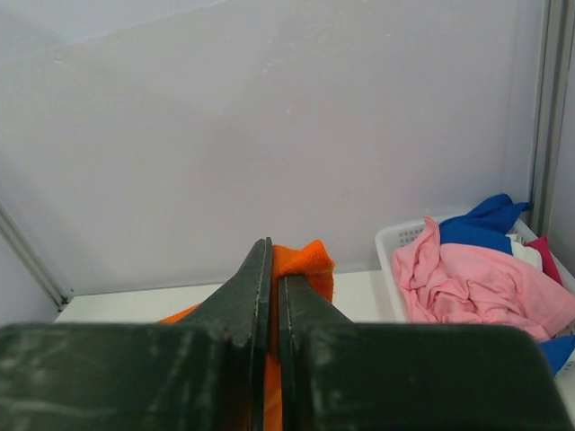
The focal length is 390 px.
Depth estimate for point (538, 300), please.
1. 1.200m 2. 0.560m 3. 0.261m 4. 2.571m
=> 2
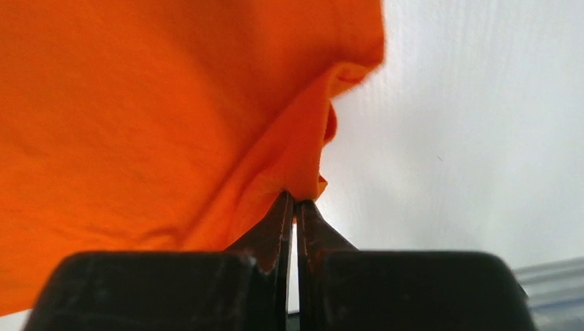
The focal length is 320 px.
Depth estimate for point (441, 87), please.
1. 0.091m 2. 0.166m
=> 2
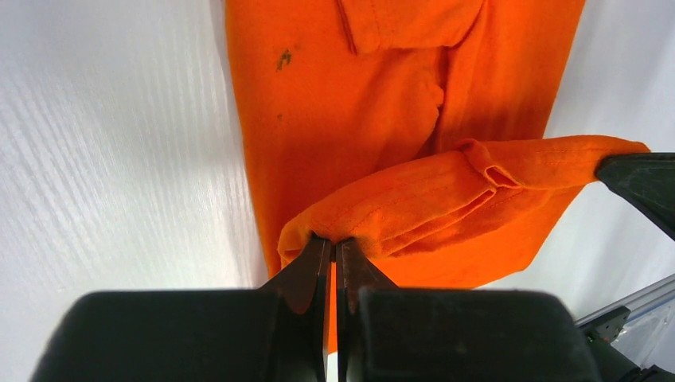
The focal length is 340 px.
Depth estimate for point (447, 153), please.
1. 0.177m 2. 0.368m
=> 1
